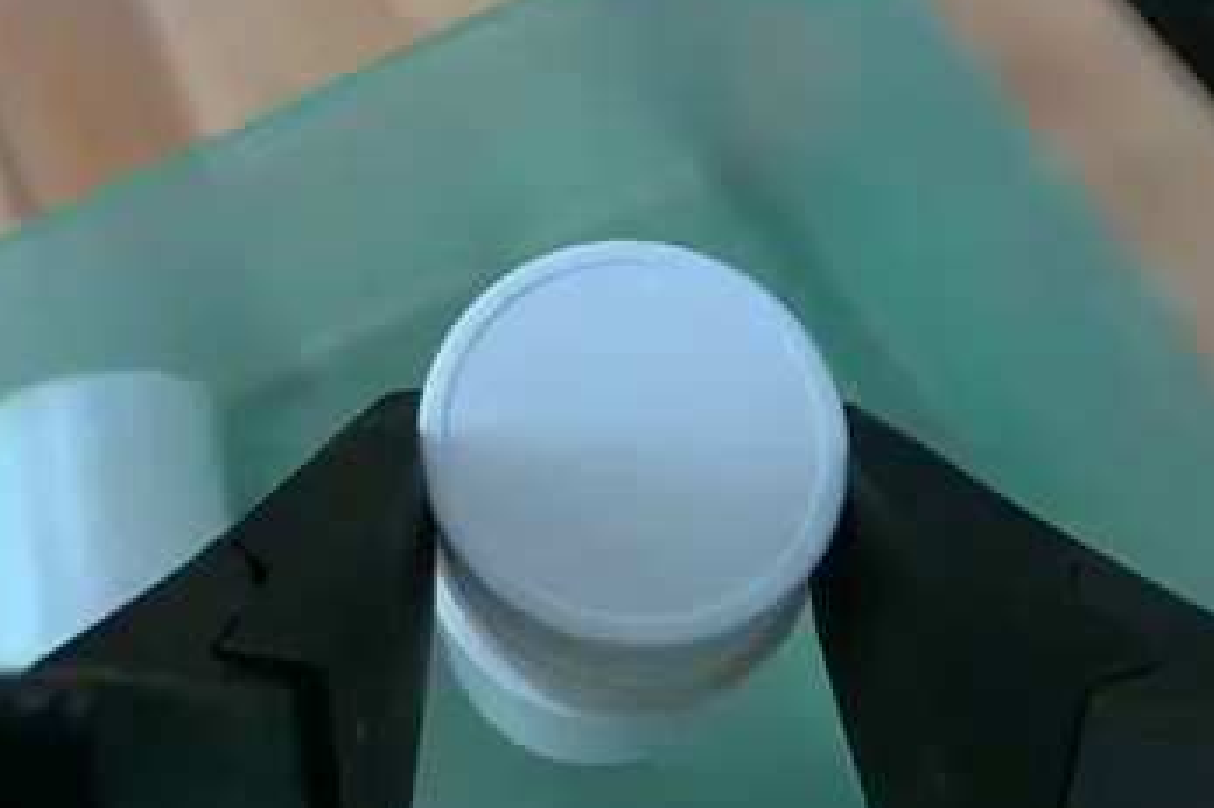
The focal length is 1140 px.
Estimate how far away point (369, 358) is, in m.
0.220
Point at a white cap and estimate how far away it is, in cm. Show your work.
Pixel: (638, 449)
Edges: (428, 465), (844, 465)
Apparent size = 844 − 428 = 416 px
Real size ≈ 3.3 cm
Depth = focal length × real size ÷ apparent size = 1140 × 3.3 ÷ 416 = 9.0 cm
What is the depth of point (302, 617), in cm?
6.4
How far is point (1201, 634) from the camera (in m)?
0.064
